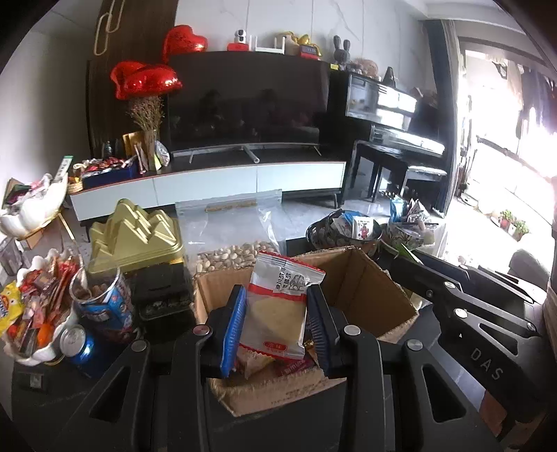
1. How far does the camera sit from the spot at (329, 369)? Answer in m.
0.065 m.
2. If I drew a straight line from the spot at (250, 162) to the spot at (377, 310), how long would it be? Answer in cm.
118.7 cm.
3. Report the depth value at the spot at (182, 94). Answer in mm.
1068 mm.
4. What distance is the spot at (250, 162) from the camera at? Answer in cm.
126.6 cm.
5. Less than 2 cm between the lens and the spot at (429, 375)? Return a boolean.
False
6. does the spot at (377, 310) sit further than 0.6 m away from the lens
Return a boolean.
False
